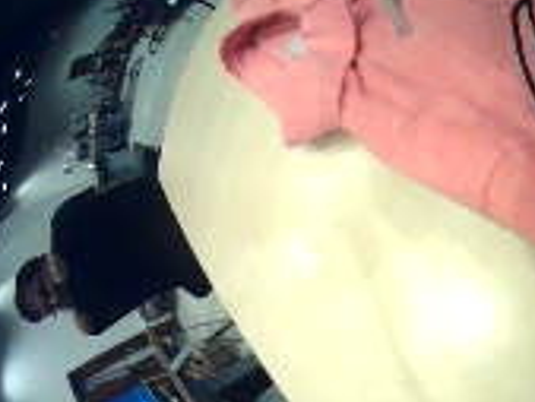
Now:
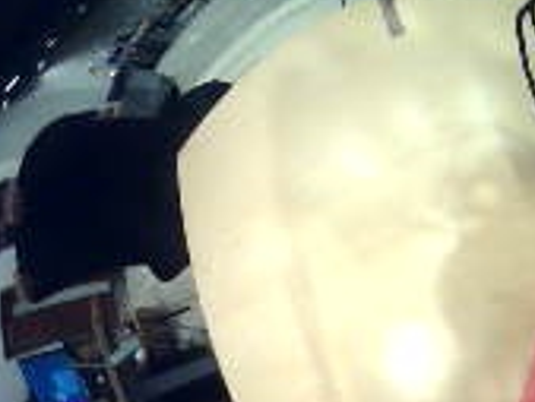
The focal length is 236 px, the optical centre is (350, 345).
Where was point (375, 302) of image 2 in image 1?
[240, 152]
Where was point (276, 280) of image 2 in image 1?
[210, 188]
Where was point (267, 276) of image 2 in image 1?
[207, 191]
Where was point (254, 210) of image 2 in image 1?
[194, 165]
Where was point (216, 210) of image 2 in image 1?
[182, 183]
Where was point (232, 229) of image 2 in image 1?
[190, 184]
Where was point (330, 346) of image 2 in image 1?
[237, 197]
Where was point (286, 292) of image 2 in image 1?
[215, 190]
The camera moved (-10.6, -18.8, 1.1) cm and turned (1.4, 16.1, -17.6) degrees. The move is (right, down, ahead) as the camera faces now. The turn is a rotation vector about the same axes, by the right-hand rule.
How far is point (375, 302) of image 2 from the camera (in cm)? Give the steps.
Match in image 1: (240, 152)
Lens distortion: too large to triangulate
Depth by eye: about 14.2 cm
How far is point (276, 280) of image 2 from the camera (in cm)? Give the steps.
Match in image 1: (210, 188)
Lens distortion: too large to triangulate
Depth by eye: about 17.5 cm
